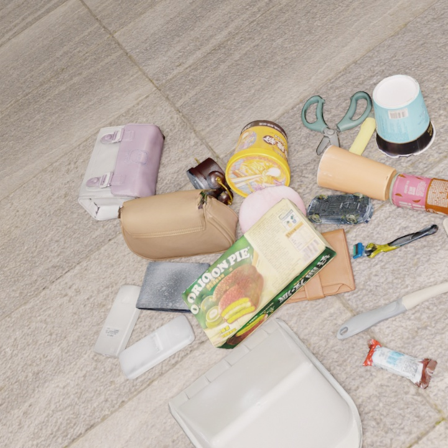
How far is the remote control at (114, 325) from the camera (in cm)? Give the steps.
Edge pixels: (135, 285), (105, 356)
Physical size across the view ≈ 13.8 cm
Size in pixels = √((135 - 105)² + (356 - 285)²) = 77 px
Focal length ≈ 570 px
Distance = focal length × physical size / size in pixels = 570 × 13.8 / 77 = 102.2 cm
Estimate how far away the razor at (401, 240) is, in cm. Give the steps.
Edge pixels: (353, 251), (437, 231)
Physical size across the view ≈ 14.1 cm
Size in pixels = √((437 - 353)² + (251 - 231)²) = 86 px
Distance = focal length × physical size / size in pixels = 570 × 14.1 / 86 = 93.5 cm
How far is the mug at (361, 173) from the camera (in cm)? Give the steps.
Edge pixels: (318, 164), (391, 186)
Physical size across the view ≈ 13.2 cm
Size in pixels = √((391 - 318)² + (186 - 164)²) = 76 px
Distance = focal length × physical size / size in pixels = 570 × 13.2 / 76 = 99.0 cm
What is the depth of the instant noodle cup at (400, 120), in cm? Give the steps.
Edge pixels: (402, 74), (402, 156)
Physical size across the view ≈ 14.6 cm
Size in pixels = 156 - 74 = 82 px
Distance = focal length × physical size / size in pixels = 570 × 14.6 / 82 = 101.5 cm
